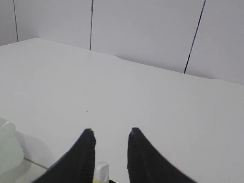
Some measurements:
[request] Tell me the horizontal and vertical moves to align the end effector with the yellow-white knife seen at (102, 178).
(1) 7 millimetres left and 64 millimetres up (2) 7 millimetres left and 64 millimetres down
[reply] 2
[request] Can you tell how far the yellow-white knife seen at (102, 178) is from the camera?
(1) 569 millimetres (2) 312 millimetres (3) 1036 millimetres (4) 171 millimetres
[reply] 4
